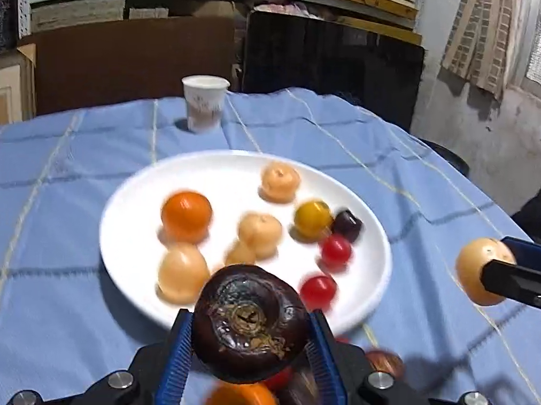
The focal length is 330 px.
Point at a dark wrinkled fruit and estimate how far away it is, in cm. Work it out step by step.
Location: (249, 325)
Opposite edges: (206, 282), (287, 366)
Apparent size = sqrt((287 - 206)^2 + (366 - 282)^2) = 117 px
True size ≈ 4.1 cm
Depth = focal length * true size / apparent size = 330 * 4.1 / 117 = 11.6 cm
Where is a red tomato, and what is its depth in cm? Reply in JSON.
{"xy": [317, 291], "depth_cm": 23.6}
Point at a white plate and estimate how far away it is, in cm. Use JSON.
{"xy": [225, 178], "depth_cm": 37.2}
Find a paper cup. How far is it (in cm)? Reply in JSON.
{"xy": [205, 94], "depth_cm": 46.3}
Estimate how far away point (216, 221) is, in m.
0.324
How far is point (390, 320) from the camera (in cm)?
26.0
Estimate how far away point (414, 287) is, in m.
0.291
